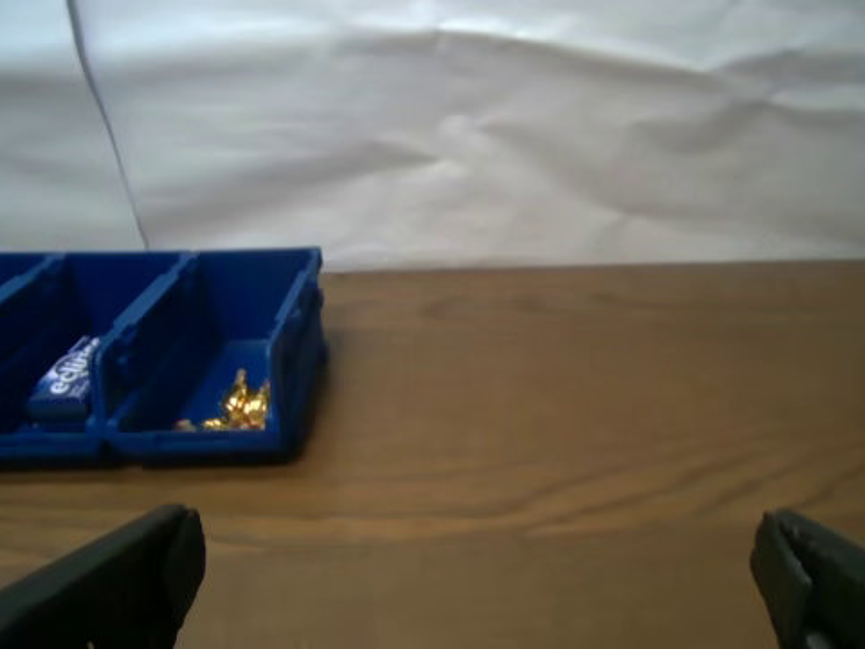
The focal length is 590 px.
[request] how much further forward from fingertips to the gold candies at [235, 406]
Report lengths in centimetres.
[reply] 24.4 cm.
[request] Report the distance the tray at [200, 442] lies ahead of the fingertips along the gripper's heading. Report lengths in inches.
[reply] 7.5 in.
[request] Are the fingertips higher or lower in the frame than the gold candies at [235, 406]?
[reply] Lower.
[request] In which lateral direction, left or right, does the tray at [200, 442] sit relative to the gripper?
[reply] Left.
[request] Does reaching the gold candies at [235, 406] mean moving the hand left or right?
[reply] Left.
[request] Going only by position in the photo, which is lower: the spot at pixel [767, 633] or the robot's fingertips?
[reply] The spot at pixel [767, 633].
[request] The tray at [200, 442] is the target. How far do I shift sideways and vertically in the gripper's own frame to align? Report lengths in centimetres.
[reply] Left by 16.7 cm; down by 14.3 cm.
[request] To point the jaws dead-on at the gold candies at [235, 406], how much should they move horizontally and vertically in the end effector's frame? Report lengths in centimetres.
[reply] Left by 17.1 cm; down by 15.6 cm.
